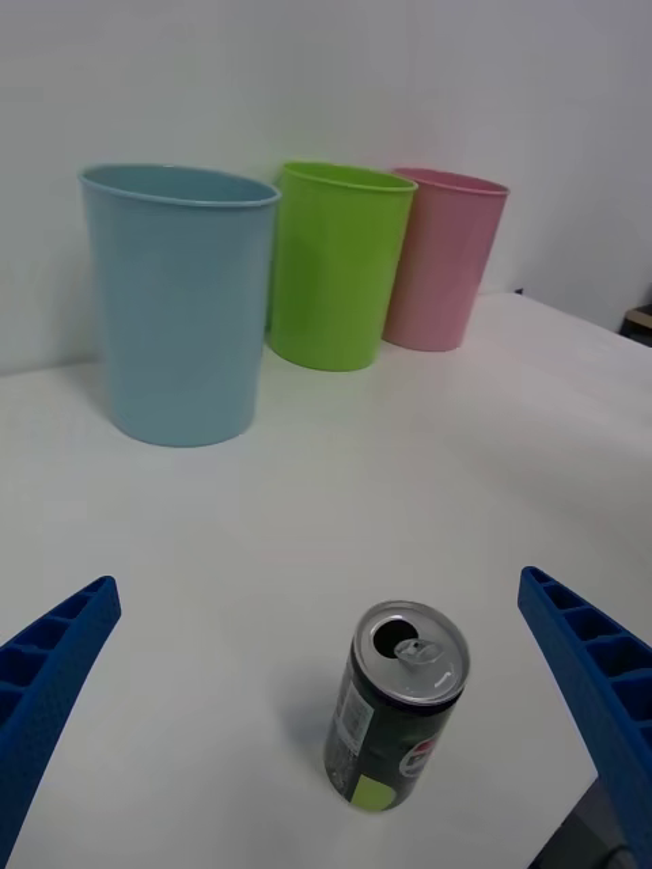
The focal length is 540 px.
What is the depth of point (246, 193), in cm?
50.3
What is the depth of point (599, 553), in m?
0.459
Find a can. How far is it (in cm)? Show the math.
Location: (395, 706)
Endpoints: (339, 693), (445, 721)
Size in pixels = sqrt((445 - 339)^2 + (721 - 693)^2) = 110 px
Actual size: about 4.9 cm
Distance from the camera = focal length * actual size / size in pixels = 540 * 4.9 / 110 = 24.1 cm
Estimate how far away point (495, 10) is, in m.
0.728
